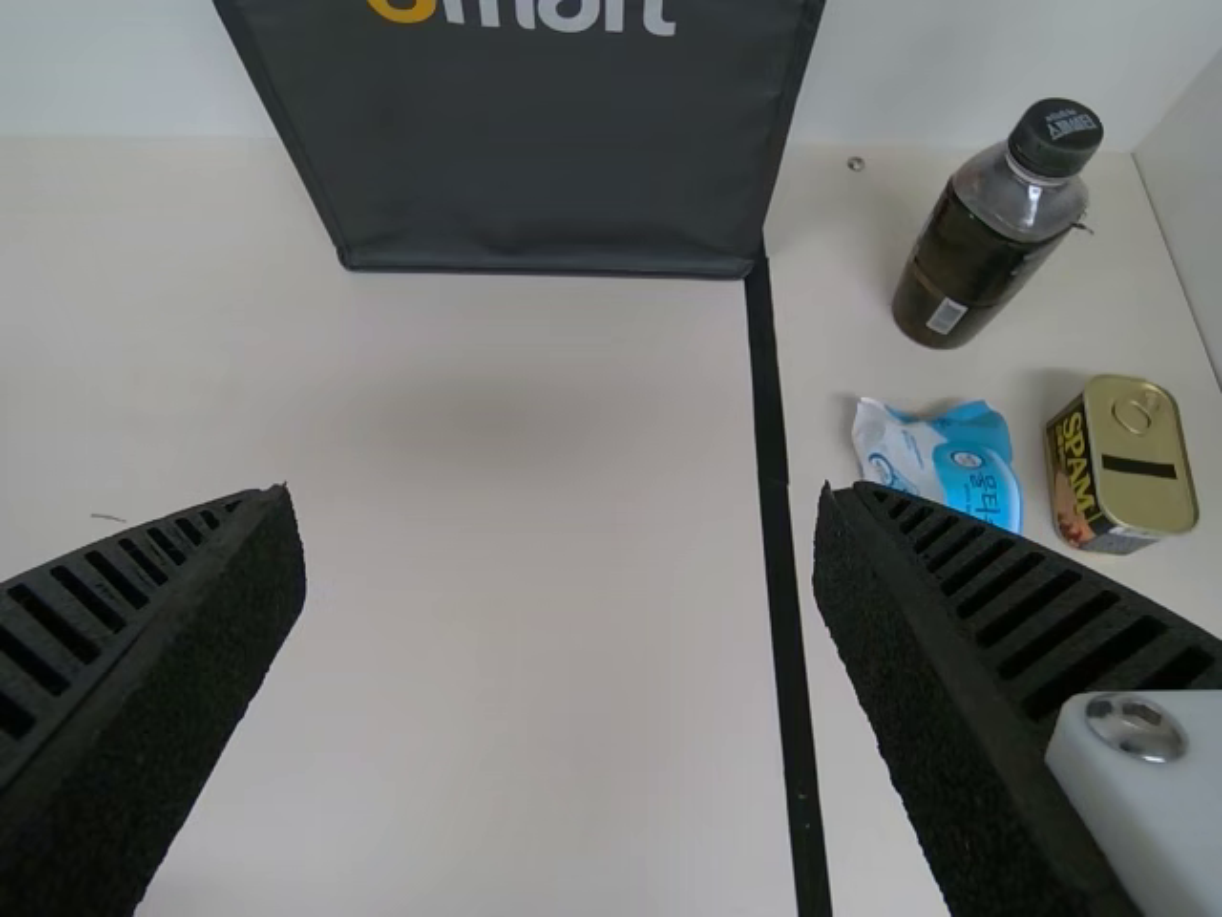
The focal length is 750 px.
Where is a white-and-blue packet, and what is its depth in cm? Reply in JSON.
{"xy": [942, 461], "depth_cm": 41.1}
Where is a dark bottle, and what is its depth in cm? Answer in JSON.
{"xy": [982, 241], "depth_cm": 41.9}
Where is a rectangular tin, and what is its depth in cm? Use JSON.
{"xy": [1123, 465], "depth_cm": 42.8}
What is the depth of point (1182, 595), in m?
0.445
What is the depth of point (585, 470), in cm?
47.2
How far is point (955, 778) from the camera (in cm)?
7.1
